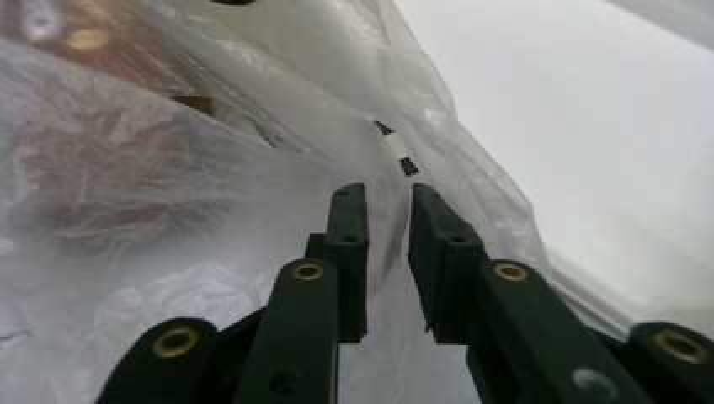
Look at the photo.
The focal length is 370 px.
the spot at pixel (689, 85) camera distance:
18.5 cm
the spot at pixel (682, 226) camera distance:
15.3 cm
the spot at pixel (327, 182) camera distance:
14.8 cm
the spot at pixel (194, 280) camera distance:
13.3 cm
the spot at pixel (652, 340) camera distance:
5.7 cm
